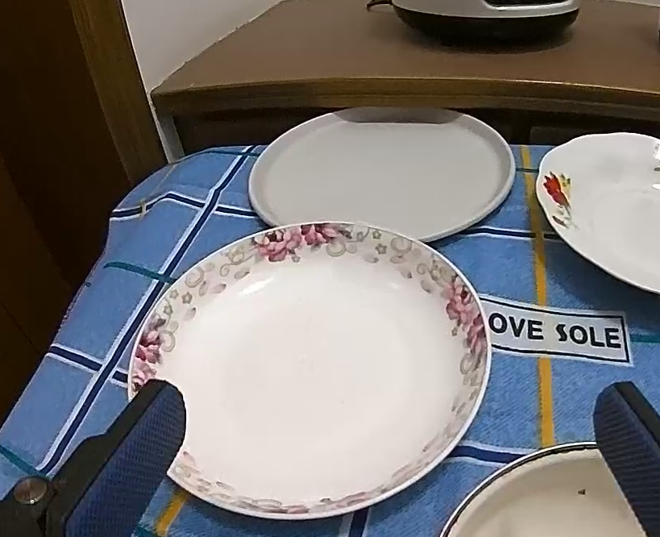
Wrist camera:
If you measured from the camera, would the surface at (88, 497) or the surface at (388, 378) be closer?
surface at (88, 497)
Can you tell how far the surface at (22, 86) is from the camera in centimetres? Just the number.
41.4
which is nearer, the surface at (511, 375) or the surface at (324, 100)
surface at (511, 375)
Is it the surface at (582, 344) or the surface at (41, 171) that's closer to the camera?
surface at (582, 344)
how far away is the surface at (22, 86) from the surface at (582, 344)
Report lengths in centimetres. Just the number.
53.4
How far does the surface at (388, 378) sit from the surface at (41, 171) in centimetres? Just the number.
46.6
